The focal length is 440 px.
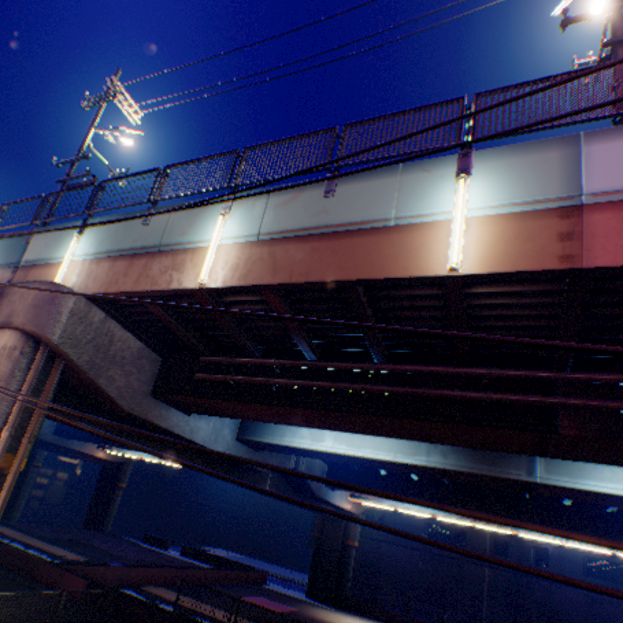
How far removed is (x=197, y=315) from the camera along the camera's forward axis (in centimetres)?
1131

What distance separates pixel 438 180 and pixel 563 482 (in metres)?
9.90

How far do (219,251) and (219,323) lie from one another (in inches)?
75.4

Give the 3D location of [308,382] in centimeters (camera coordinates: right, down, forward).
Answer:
(-12, 180, 1087)

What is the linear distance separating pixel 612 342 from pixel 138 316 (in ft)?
36.0

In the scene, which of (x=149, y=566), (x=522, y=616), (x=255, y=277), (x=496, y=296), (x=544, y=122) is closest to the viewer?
(x=544, y=122)

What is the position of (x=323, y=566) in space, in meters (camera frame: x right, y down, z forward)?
(0.88, 19.97, 32.72)

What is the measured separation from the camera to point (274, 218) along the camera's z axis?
958 cm

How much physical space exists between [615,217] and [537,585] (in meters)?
43.1

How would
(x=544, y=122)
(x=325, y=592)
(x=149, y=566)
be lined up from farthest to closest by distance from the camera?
(x=325, y=592), (x=149, y=566), (x=544, y=122)

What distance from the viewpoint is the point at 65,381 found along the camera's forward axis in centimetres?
1161

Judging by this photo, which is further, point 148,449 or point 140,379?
point 140,379

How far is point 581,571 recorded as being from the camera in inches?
1451

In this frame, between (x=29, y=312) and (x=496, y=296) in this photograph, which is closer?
(x=496, y=296)

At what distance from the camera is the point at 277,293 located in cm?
935

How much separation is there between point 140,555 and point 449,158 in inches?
1393

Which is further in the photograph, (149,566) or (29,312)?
(149,566)

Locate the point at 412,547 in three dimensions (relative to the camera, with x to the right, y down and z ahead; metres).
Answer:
(9.58, 22.75, 41.41)

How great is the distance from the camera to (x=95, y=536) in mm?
35313

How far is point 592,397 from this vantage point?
905cm

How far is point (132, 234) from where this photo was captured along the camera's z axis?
1126cm

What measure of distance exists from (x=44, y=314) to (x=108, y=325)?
182 cm

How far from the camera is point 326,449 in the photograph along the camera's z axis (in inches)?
623
